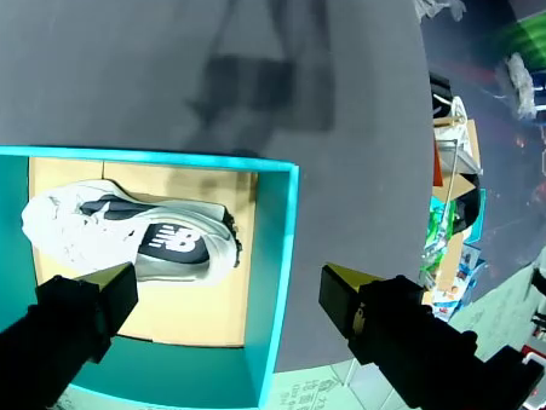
Between the point at (78, 162) and the point at (388, 6), the lens is nearest to the point at (78, 162).
The front-to-back separation from the point at (178, 156) back to the point at (327, 334) is 23.0 cm.
Seen from the camera, the point at (241, 88) lies at a depth of 32.1 cm.
From the look of it, the point at (101, 21) is 24.9 cm from the camera.
